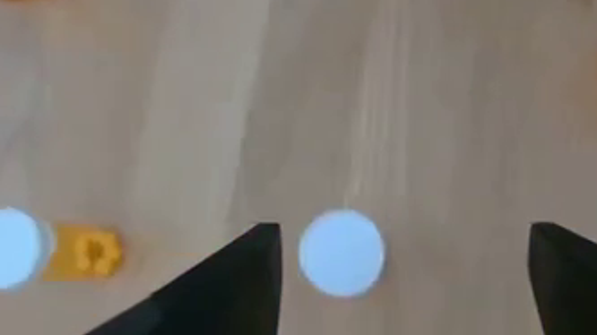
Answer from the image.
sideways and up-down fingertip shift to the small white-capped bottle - 1.5 centimetres to the left, then 3.3 centimetres down
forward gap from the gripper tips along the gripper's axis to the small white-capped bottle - 5.6 centimetres
